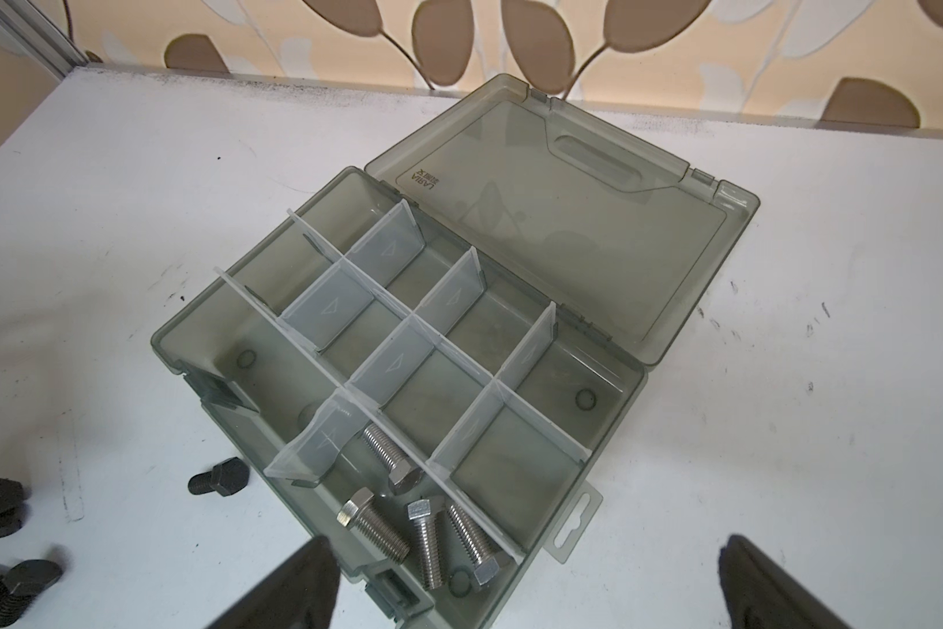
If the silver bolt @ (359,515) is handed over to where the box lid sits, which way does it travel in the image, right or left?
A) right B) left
A) right

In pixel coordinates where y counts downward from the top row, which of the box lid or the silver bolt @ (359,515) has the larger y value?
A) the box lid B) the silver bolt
B) the silver bolt

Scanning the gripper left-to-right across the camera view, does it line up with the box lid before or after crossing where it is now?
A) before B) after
B) after

